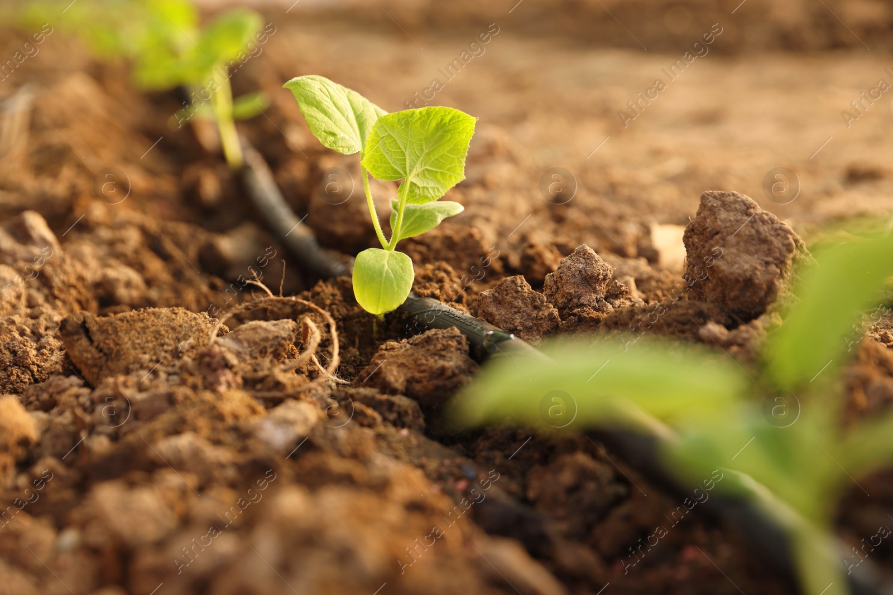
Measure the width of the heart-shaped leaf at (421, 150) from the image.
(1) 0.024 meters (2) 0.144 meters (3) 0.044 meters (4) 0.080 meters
3
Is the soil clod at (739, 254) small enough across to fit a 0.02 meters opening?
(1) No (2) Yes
1
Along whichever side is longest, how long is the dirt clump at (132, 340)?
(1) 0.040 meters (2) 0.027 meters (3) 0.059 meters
3
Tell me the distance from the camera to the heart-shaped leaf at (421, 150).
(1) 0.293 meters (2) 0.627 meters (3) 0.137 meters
1
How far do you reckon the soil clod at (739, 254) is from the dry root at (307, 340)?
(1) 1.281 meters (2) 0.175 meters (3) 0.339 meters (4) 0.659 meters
2
